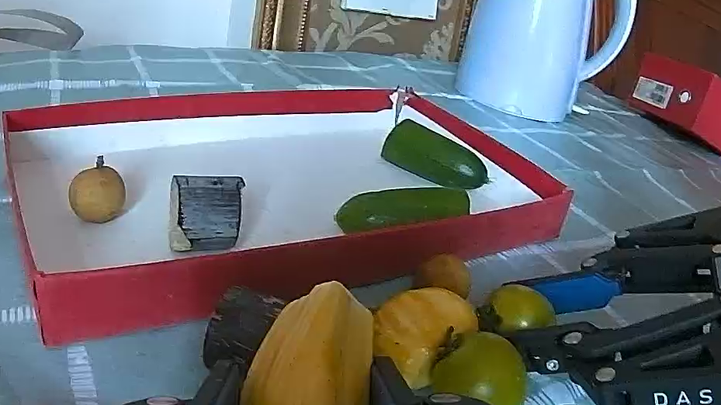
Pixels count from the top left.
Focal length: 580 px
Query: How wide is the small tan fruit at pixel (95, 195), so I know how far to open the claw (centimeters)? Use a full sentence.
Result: The physical width of the small tan fruit at pixel (95, 195) comes out to 3.1 centimeters.
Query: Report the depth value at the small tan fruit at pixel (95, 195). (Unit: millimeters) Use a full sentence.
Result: The camera sees the small tan fruit at pixel (95, 195) at a depth of 278 millimeters.
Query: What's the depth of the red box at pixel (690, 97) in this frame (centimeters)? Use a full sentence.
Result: The distance from the camera to the red box at pixel (690, 97) is 70.7 centimeters.
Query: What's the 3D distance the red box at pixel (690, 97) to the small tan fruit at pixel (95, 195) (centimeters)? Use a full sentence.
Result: The red box at pixel (690, 97) and the small tan fruit at pixel (95, 195) sit about 82.6 centimeters from each other.
